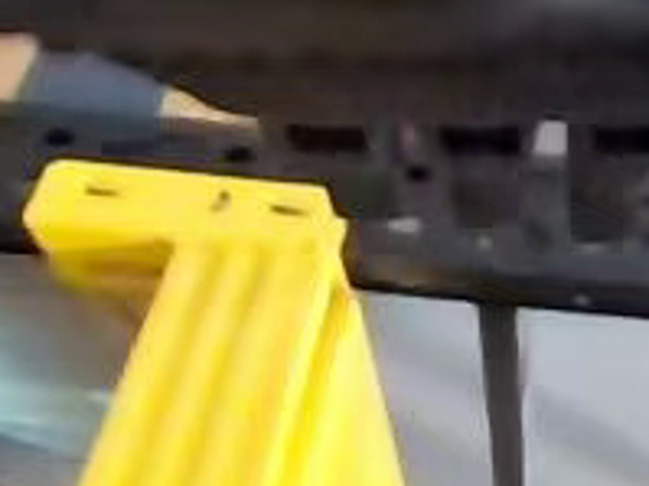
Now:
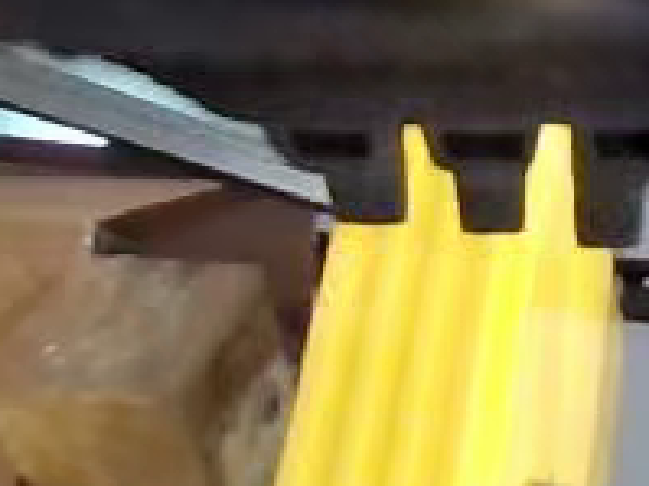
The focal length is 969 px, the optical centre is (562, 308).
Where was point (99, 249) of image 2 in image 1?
out of view
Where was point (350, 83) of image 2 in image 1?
on the gripper
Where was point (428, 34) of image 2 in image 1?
on the gripper
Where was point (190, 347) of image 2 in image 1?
out of view
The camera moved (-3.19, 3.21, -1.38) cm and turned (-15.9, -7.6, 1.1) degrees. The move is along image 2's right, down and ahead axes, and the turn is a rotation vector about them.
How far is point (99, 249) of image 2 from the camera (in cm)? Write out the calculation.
Same point in image 1: out of view, so can't triangulate
Estimated depth ≈ 45.8 cm
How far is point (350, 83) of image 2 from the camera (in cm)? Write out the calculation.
Same point in image 1: it moves with the camera, so can't triangulate
Estimated depth ≈ 6.5 cm
